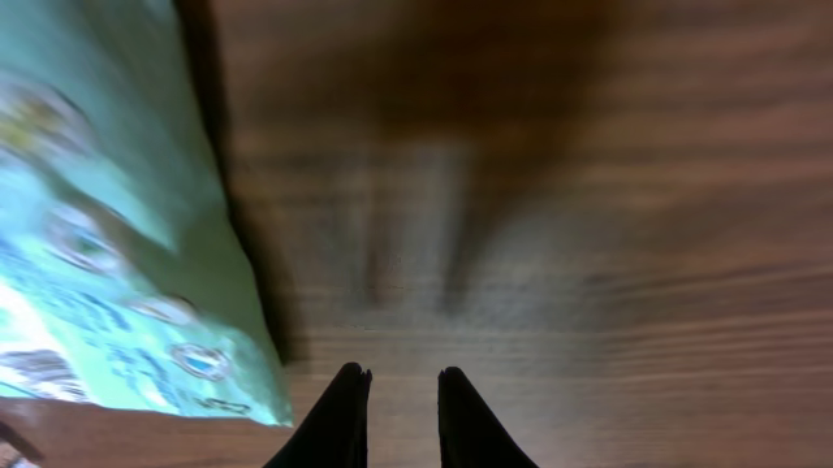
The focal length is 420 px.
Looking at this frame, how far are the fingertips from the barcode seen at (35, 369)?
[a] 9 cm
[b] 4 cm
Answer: a
